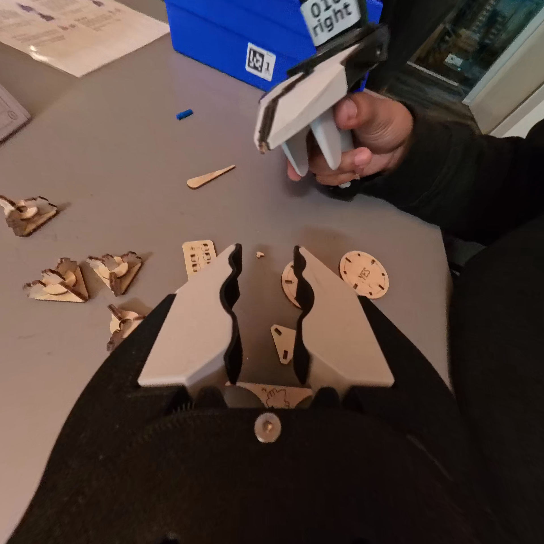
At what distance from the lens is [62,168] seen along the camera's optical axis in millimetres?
197

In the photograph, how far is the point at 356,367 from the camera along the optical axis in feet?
0.220

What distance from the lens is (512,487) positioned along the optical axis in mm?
142

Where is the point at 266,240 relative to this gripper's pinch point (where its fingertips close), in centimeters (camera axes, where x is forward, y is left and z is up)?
(6.3, 0.5, 1.6)

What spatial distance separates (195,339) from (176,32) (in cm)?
44.4

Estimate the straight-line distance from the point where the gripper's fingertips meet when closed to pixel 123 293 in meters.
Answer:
0.110

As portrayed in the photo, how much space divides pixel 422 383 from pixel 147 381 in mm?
76

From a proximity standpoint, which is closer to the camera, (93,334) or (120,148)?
(93,334)

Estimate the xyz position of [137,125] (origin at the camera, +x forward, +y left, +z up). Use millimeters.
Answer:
(245, 144, 157)

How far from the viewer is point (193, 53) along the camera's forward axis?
333 mm

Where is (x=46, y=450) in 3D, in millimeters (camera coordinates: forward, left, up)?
(117, 115, -91)

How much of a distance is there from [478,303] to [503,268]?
0.121ft

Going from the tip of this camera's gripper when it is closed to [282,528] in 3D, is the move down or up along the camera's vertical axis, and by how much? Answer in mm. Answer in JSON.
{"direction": "down", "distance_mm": 57}

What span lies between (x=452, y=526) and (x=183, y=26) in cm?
48.7

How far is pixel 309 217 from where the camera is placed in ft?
0.802

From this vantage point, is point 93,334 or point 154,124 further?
point 154,124

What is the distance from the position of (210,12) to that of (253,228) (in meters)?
0.298

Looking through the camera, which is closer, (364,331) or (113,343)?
(364,331)

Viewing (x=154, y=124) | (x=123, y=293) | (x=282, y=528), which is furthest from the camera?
(x=154, y=124)

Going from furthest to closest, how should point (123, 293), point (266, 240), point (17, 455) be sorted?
point (266, 240), point (123, 293), point (17, 455)

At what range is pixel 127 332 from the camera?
141 millimetres

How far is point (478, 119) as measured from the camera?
2.756 meters

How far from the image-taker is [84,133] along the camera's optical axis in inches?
8.71

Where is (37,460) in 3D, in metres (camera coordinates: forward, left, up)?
(0.114, 0.117, -0.094)

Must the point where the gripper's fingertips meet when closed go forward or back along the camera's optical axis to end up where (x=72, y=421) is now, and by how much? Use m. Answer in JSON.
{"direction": "back", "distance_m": 0.098}

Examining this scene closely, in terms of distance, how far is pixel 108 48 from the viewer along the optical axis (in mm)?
298

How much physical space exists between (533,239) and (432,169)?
0.355ft
